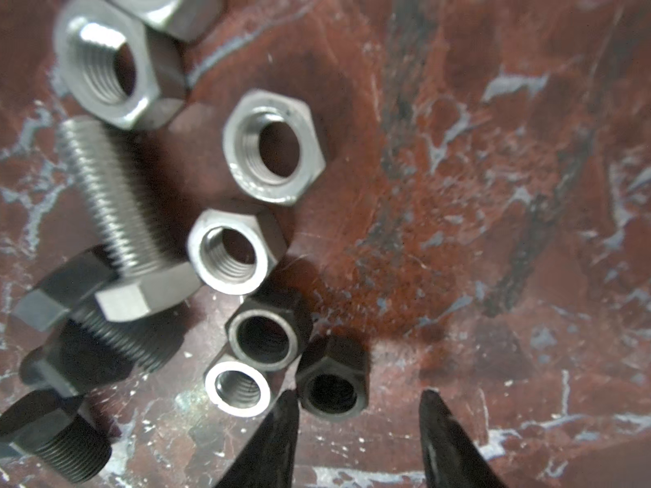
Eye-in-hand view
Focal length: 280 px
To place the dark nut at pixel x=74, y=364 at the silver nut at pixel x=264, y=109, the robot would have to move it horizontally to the right in the image.
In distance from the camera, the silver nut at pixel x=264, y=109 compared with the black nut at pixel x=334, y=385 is closer.
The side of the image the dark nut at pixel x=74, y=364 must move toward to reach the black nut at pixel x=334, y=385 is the right.
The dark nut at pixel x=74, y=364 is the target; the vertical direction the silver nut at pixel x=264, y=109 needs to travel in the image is down.
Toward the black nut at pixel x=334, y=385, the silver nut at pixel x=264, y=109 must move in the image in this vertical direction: down.
